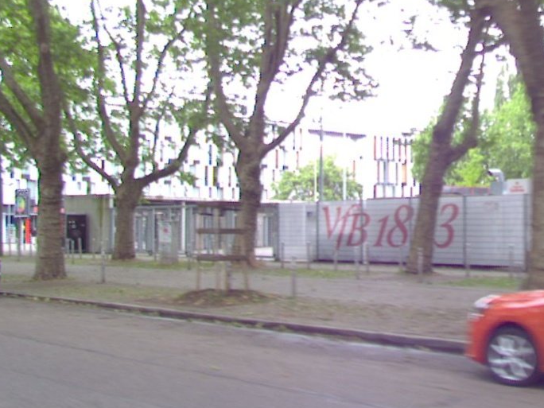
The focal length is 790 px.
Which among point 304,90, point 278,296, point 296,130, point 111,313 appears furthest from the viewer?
point 304,90

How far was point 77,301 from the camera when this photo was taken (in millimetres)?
18298

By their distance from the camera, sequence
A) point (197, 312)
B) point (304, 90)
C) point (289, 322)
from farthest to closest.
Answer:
1. point (304, 90)
2. point (197, 312)
3. point (289, 322)

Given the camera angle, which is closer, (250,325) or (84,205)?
(250,325)

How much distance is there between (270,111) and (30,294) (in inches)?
505

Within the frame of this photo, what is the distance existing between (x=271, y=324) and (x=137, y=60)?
22037mm

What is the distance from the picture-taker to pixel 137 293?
775 inches

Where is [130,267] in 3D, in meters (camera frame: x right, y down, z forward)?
(-5.26, 2.35, 30.93)

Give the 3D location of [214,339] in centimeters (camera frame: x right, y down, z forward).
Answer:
(-82, 192, 1177)

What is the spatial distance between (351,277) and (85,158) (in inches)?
572

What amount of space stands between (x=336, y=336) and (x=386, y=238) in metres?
18.9

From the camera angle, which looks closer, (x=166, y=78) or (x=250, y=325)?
(x=250, y=325)

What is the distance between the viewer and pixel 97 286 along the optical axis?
2220 cm

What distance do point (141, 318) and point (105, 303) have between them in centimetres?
241

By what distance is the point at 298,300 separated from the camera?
55.2 feet

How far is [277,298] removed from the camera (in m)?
17.4

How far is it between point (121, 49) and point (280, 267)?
1131 centimetres

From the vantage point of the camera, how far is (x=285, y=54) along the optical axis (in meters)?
26.9

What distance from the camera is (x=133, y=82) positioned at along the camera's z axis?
4087 centimetres

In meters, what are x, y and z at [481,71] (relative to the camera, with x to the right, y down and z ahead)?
(6.48, -3.97, 24.01)

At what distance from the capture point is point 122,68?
33.4 metres

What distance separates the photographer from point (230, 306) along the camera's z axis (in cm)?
1616

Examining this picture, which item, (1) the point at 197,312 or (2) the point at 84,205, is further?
(2) the point at 84,205
